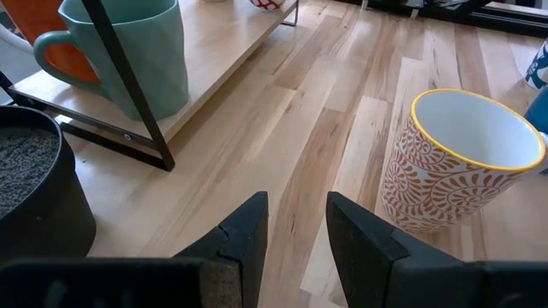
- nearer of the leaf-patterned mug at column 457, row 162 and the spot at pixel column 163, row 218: leaf-patterned mug at column 457, row 162
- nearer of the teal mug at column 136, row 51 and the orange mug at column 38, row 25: teal mug
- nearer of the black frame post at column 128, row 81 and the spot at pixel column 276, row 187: black frame post at column 128, row 81
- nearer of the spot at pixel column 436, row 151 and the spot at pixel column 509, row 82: spot at pixel column 436, row 151
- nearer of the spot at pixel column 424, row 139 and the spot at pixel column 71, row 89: spot at pixel column 424, row 139
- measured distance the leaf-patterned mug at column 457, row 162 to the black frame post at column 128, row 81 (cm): 23
